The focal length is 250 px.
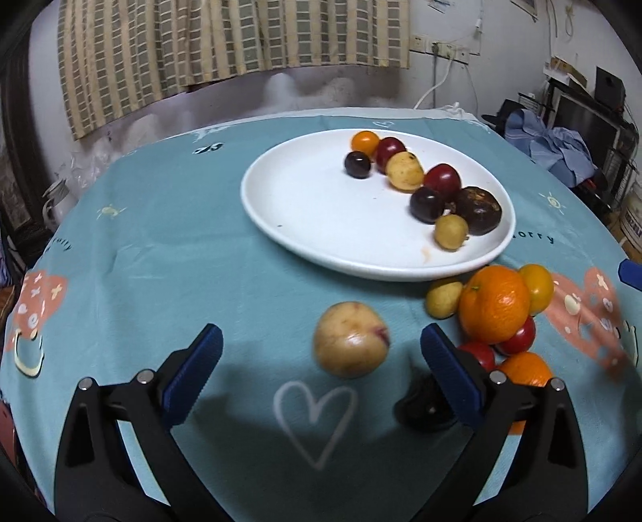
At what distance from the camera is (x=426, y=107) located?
2.959 ft

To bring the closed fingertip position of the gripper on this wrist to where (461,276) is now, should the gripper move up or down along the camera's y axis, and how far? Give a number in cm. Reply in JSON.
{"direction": "up", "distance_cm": 2.1}

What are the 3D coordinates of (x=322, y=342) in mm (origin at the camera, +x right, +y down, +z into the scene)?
(1, 42, 114)

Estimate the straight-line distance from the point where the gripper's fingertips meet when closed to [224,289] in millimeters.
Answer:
74

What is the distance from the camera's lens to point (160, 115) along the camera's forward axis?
2.425ft

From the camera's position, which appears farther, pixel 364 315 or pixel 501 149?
pixel 501 149

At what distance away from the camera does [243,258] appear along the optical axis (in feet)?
0.59

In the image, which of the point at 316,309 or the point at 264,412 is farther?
the point at 316,309

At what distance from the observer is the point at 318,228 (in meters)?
0.20

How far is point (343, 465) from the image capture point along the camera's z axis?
0.09 meters

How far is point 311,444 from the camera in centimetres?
9.4

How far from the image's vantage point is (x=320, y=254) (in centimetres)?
13.5

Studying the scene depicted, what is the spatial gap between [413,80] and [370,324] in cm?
112.8

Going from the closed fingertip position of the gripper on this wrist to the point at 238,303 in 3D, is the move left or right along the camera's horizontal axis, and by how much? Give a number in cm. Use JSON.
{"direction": "left", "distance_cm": 5.4}

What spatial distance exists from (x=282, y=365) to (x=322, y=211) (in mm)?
134

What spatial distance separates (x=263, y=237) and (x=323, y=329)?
105 mm

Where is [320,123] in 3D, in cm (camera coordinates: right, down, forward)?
(-0.1, -23.2, 38.9)

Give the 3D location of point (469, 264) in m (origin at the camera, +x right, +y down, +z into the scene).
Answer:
(0.086, 0.005, 0.124)

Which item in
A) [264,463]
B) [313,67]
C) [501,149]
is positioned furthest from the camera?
[313,67]

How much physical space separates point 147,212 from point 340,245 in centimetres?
22.6

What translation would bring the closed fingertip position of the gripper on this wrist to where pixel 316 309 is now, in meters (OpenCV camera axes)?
(-0.002, -0.001, 0.019)

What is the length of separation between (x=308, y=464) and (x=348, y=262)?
10.8cm

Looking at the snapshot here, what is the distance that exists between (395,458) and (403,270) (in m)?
0.10

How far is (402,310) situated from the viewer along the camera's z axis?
146 millimetres

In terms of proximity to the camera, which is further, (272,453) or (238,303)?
(238,303)

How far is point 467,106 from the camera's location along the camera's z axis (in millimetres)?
897

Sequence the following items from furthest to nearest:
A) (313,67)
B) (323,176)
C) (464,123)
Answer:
1. (313,67)
2. (464,123)
3. (323,176)
